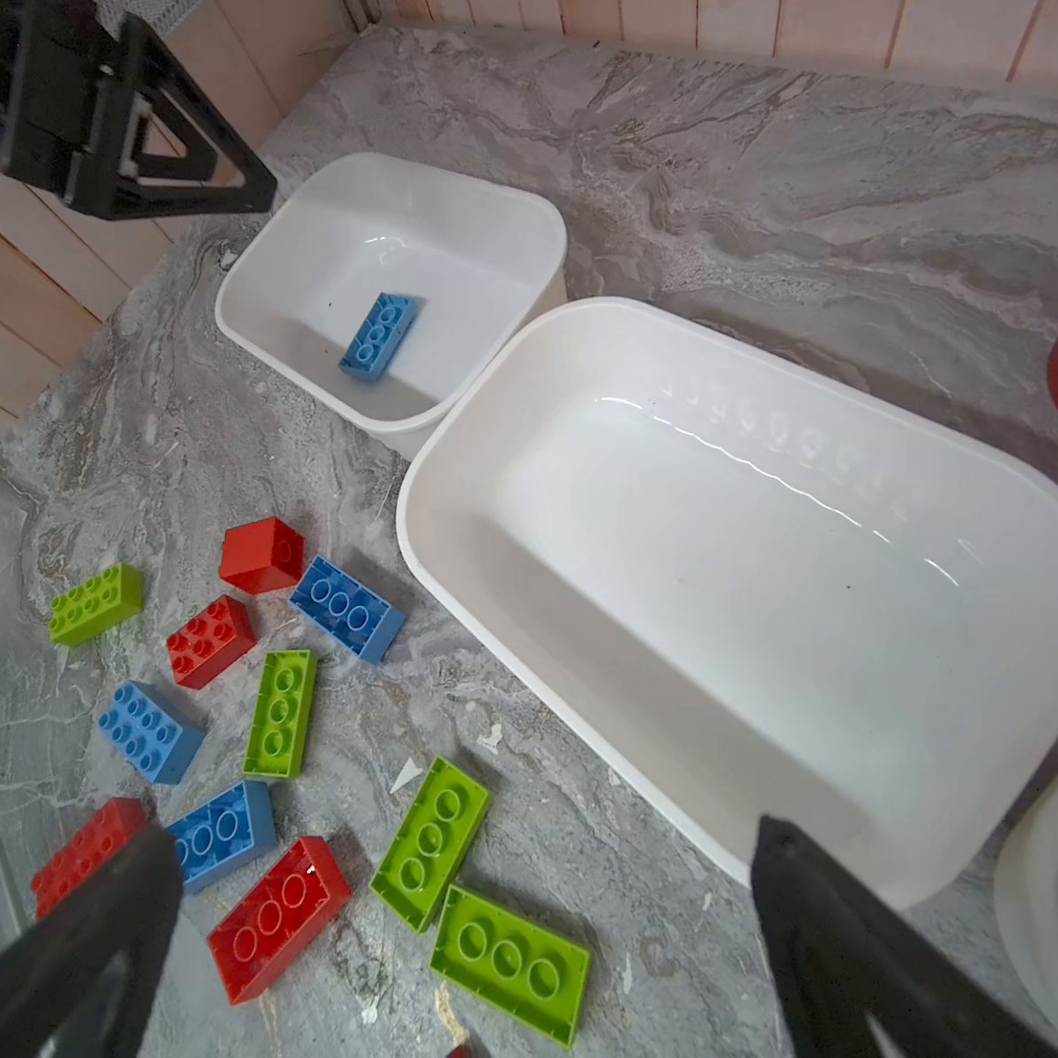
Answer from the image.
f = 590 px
Query: Which horizontal direction in the image must a gripper holding the long red lego seen at 294,901 go to deliver it to the lime green lego seen at 106,600, left or right?
Result: left
Query: Suppose the lime green lego seen at 106,600 stays put and the long red lego seen at 294,901 is blown away from it. Would the long red lego seen at 294,901 drift to the right in the photo?
Result: yes
Query: In a depth map where nearer surfaces are rendered brighter, which of the green brick seen at 441,824 or the lime green lego seen at 106,600 would appear brighter?
Result: the green brick
Query: Which of the lime green lego seen at 106,600 or the long red lego seen at 294,901 would a ball rolled straight from the camera at constant speed hit first, if aimed at each in turn?
Result: the long red lego
